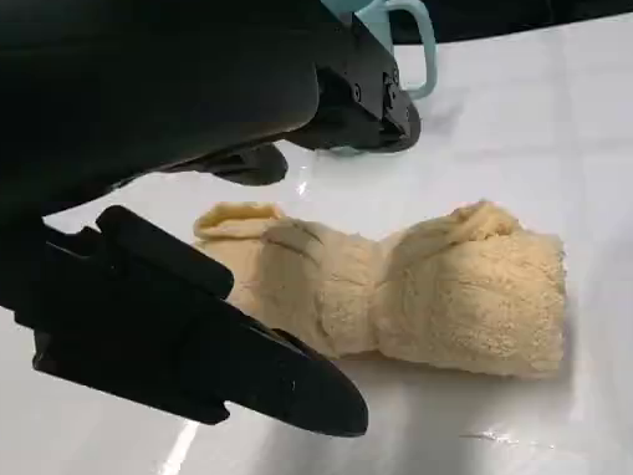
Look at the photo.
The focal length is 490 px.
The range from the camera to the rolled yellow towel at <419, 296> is 0.185m.
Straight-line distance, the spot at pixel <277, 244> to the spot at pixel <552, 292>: 0.107m.
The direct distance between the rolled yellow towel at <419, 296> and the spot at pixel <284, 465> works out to 0.095m.
